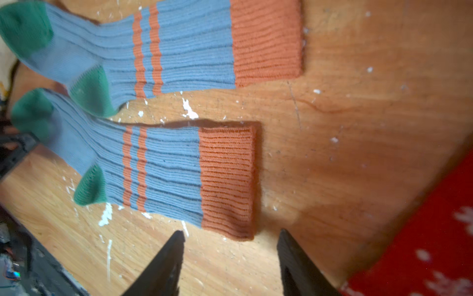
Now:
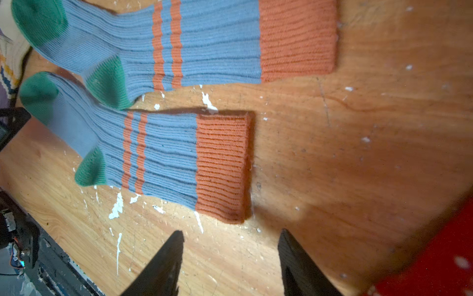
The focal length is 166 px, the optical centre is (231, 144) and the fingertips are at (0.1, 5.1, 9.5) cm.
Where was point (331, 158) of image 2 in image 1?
[303, 159]
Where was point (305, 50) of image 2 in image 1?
[273, 56]
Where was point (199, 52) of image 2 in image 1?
[177, 60]
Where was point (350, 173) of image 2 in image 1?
[321, 172]
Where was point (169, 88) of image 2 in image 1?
[151, 96]
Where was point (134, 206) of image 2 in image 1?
[122, 212]
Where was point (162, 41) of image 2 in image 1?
[142, 50]
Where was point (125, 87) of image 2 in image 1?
[109, 96]
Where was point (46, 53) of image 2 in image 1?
[32, 65]
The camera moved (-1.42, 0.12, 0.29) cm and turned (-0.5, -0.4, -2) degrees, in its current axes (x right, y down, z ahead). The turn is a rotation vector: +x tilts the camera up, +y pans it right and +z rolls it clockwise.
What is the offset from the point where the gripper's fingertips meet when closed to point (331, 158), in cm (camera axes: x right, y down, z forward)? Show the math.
In image 1: (303, 159)
Lens distortion: small
Corrected for the turn = (303, 159) rotated by (0.5, 0.4, 2) degrees = (304, 160)
Parallax in x = 304 - 331 = -27 px
Pixels from centre = 304 - 231 = 73 px
Depth = (focal length · move right - pixels from centre · move ahead) / parallax = (166 · (-1.42) - 73 · 0.29) / (-27) = (-235.72 - 21.17) / (-27) = -256.89 / (-27) = 9.5 cm
Right of the camera = (x - centre x) · depth / focal length = (331 - 231) · 9.5 / 166 = 5.7 cm
Down from the camera = (y - centre y) · depth / focal length = (158 - 144) · 9.5 / 166 = 0.8 cm
From the fingertips = (right, down, depth) - fingertips = (5.7, 0.8, 9.5) - (0.1, 5.1, 9.5) = (5.6, -4.3, 0.0) cm
Would closing now pinch that exact spot? no
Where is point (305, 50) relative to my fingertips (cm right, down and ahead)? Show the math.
In image 1: (273, 56)
Lens distortion: small
Corrected for the turn = (273, 56) rotated by (0.5, 0.4, 2) degrees = (278, 56)
Parallax in x = 278 - 305 = -27 px
Pixels from centre = 278 - 231 = 47 px
Depth = (focal length · move right - pixels from centre · move ahead) / parallax = (166 · (-1.42) - 47 · 0.29) / (-27) = (-235.72 - 13.63) / (-27) = -249.35 / (-27) = 9.2 cm
Right of the camera ≈ 4.1 cm
Down from the camera ≈ -4.9 cm
From the fingertips = (right, down, depth) - fingertips = (4.1, -4.9, 9.2) - (0.1, 5.1, 9.5) = (4.0, -10.0, -0.3) cm
Would closing now pinch that exact spot? no
